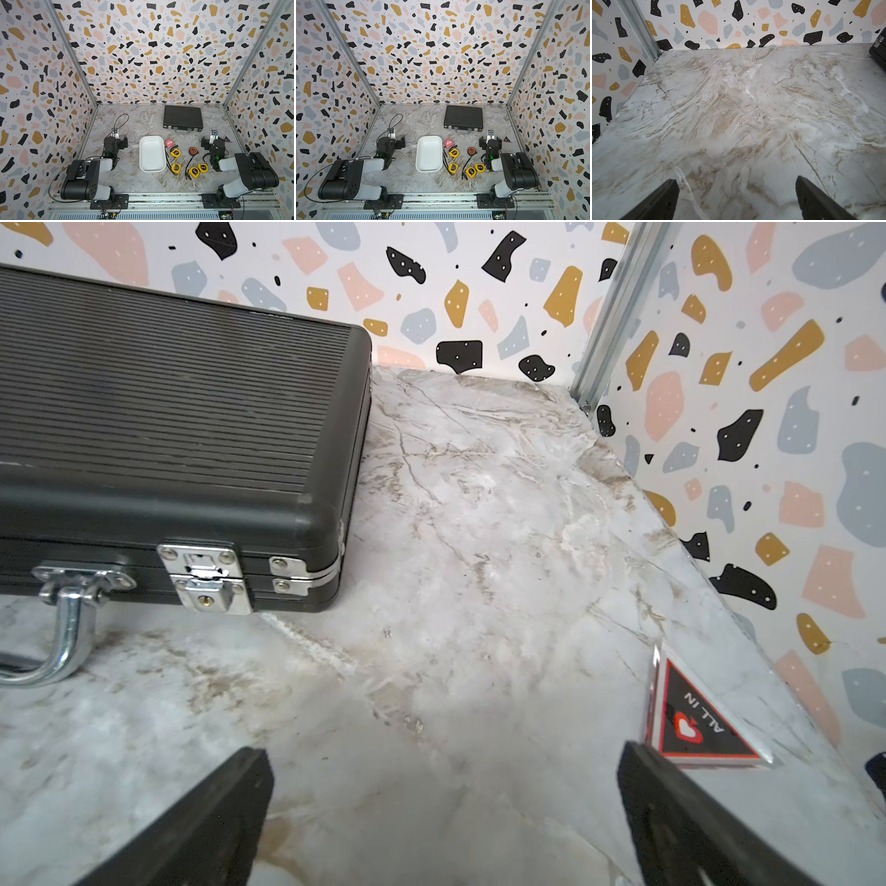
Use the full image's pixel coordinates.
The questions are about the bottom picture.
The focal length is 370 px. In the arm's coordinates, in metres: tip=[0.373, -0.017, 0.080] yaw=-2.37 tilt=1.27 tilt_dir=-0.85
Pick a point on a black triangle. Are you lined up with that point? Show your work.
Black triangle: pixel (694, 720)
Going straight down, the gripper lands at: (419, 828)
Offset right in the picture ≈ 0.135 m
Offset up in the picture ≈ 0.047 m
Picture right, in the arm's axes = (cos(yaw), sin(yaw)) = (cos(-2.37), sin(-2.37)) = (-0.717, -0.697)
Picture up, in the arm's axes = (-sin(yaw), cos(yaw)) = (0.697, -0.717)
Move = offset right × picture right + offset up × picture up = 0.135 × (-0.717, -0.697) + 0.047 × (0.697, -0.717) = (-0.064, -0.128) m
Target = tip + move = (0.373, -0.017) + (-0.064, -0.128) = (0.309, -0.145) m
Distance to move = √((-0.064)² + (-0.128)²) = 0.143 m
Lined up (within 0.02 m)? 0.143 ≥ 0.02, so no
